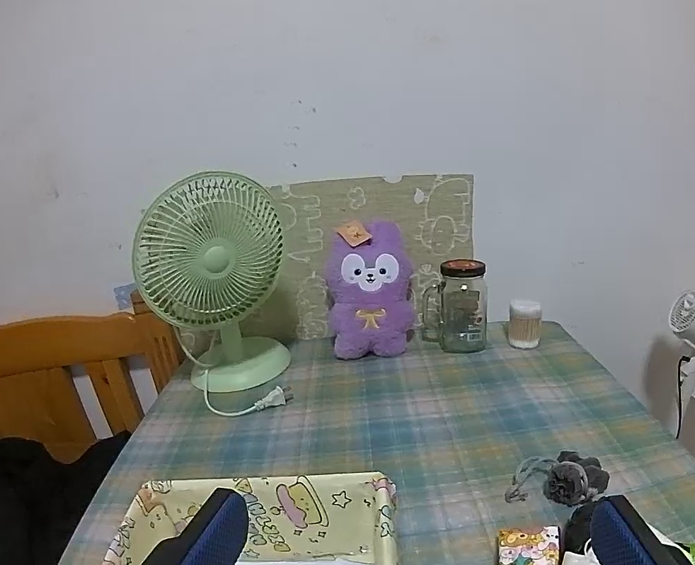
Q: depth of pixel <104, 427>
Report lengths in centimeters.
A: Close to 84.1 cm.
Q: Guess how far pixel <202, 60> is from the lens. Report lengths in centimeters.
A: About 67.3 cm.
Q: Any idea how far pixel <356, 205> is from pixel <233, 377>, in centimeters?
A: Close to 34.6 cm.
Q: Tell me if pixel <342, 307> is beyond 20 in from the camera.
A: Yes
